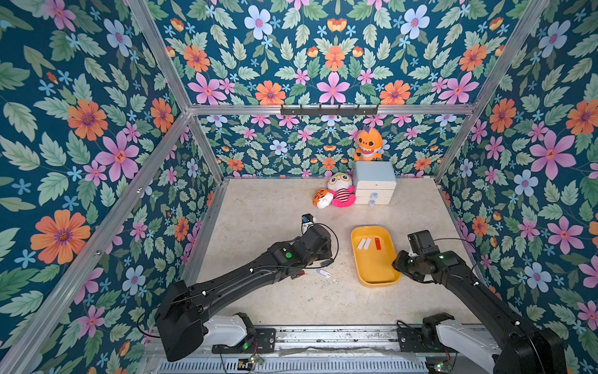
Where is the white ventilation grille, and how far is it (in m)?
(161, 366), 0.713 m
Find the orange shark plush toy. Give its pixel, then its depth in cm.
(369, 143), 98.3 cm
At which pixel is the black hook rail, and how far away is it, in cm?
(320, 111), 93.8 cm
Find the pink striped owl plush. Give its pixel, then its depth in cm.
(340, 184), 111.1 cm
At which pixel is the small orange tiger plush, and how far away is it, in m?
(322, 198), 1.057 m
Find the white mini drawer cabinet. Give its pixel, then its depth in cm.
(375, 181), 100.6 cm
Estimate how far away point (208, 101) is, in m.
0.94
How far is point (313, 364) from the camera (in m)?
0.71
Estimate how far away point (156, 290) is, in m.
0.81
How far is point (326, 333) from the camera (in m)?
0.77
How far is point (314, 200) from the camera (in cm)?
109.3
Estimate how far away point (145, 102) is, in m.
0.75
